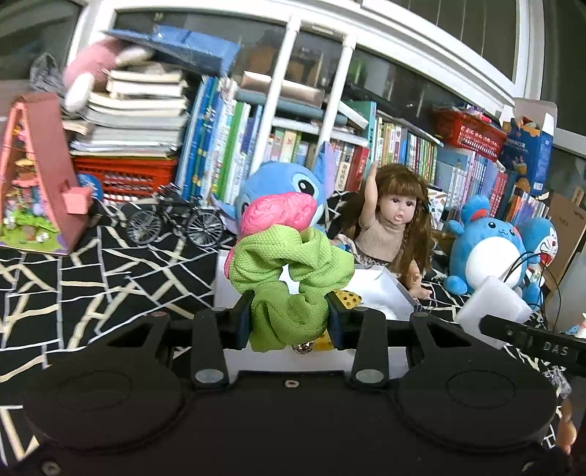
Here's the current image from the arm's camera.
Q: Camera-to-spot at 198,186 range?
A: around 0.469 m
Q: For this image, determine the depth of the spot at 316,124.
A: around 0.503 m
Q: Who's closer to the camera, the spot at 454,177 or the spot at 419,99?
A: the spot at 454,177
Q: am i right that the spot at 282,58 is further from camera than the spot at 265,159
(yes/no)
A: no
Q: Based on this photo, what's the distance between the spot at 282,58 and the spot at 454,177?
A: around 0.482 m
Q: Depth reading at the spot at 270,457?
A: around 0.036 m
